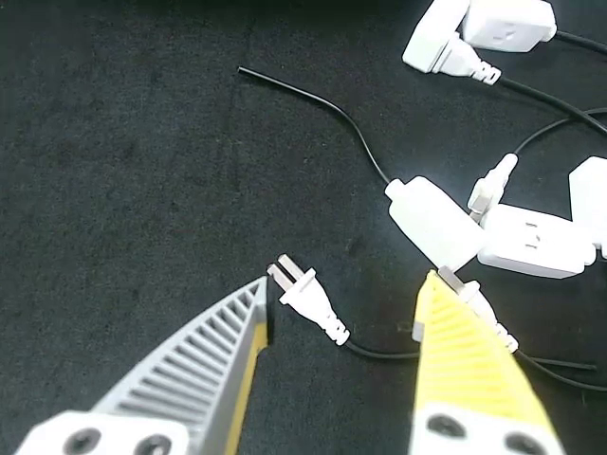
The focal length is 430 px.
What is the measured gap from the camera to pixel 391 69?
283mm

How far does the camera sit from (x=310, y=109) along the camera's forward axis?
10.64 inches

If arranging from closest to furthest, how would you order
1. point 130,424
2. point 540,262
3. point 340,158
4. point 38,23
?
1. point 130,424
2. point 540,262
3. point 340,158
4. point 38,23

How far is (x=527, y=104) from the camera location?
0.911 feet

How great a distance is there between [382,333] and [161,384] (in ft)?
0.512

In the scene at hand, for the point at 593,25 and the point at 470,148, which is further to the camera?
the point at 593,25

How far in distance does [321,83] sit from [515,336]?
0.185 metres

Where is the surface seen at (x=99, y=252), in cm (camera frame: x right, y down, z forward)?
(-10.5, 1.7, 23.4)

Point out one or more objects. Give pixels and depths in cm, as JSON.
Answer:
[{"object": "small two-prong plug", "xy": [305, 297], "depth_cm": 21.9}]

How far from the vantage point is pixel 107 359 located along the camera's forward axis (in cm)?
21.5

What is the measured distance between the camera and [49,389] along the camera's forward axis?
0.210 m

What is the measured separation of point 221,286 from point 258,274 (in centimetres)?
2.1

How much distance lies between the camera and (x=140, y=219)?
0.242m

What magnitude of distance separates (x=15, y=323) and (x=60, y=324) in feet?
0.075

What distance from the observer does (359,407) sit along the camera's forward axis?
0.211 metres

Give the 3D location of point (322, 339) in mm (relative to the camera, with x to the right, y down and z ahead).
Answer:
(15, 61, 222)

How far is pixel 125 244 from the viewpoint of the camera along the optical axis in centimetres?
23.7

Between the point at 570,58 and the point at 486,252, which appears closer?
the point at 486,252
